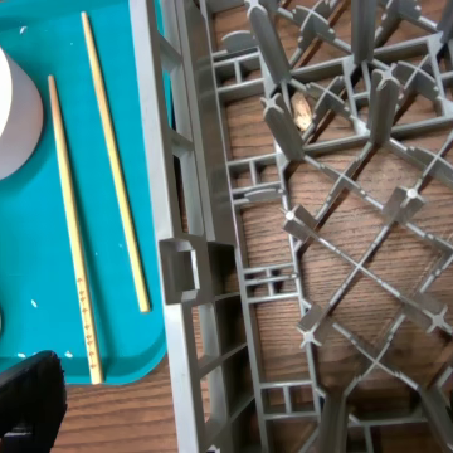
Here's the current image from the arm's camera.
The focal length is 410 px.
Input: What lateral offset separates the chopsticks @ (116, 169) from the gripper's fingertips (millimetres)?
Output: Left 106 millimetres.
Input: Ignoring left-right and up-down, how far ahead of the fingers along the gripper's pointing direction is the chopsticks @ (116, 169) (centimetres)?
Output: 22.0 centimetres.
